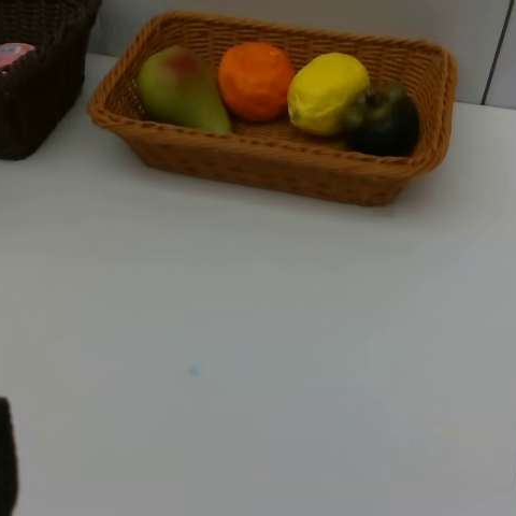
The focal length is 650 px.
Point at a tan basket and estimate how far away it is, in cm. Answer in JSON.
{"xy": [272, 156], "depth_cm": 50.2}
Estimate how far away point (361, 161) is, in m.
0.49
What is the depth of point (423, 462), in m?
0.40
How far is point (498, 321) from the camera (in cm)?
47.7
